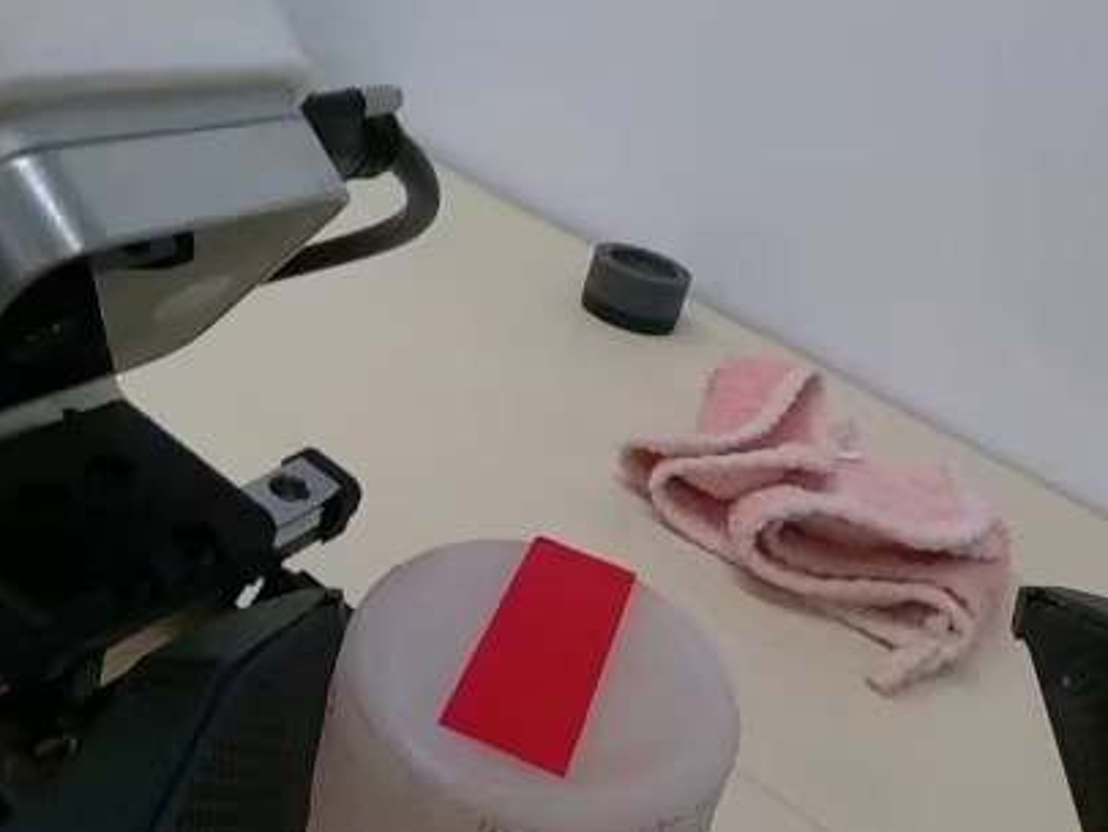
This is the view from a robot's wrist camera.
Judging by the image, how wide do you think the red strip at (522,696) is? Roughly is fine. Roughly 1 cm.
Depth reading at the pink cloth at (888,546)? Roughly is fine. Close to 46 cm.
